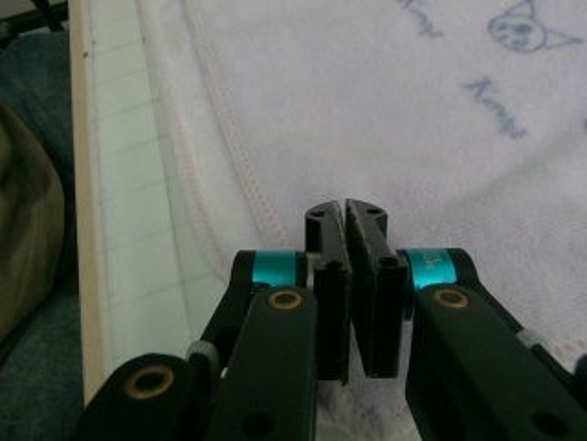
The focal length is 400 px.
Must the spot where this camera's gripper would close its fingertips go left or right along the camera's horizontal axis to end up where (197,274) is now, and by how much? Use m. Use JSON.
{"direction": "left", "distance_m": 0.040}

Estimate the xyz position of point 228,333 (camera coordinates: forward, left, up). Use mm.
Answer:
(75, 12, -21)

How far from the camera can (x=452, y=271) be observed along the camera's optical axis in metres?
0.08

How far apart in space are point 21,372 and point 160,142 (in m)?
0.16

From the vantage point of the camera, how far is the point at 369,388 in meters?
0.09

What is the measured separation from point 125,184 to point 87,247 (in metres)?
0.02

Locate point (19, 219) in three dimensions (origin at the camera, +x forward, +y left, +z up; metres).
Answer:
(0.247, 0.169, 0.001)

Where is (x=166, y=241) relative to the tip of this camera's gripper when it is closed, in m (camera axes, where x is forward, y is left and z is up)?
(0.012, 0.050, 0.000)

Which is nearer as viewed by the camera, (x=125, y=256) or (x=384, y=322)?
(x=384, y=322)

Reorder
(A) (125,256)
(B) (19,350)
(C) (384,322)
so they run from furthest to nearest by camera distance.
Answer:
(B) (19,350), (A) (125,256), (C) (384,322)

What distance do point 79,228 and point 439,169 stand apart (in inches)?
4.71

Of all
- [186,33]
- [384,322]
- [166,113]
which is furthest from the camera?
[186,33]

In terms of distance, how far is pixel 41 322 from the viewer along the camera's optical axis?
232mm

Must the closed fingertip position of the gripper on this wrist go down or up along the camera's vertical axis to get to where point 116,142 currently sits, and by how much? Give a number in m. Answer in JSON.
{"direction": "up", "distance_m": 0.035}

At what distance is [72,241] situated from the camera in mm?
268

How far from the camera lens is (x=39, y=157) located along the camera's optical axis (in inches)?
11.03

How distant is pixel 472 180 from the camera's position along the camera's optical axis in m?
0.12

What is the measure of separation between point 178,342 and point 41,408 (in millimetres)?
151

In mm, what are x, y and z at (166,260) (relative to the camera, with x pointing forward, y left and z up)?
(122, 39, -12)

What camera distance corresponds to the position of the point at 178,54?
0.17 m

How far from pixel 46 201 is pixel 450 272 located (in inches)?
10.56

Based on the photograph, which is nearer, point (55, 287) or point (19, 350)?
point (19, 350)

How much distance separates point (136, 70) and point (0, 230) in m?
0.14

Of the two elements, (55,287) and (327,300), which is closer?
(327,300)

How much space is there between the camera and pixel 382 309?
80 mm

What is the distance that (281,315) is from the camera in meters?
0.07

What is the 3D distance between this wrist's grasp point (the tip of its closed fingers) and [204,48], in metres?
0.11
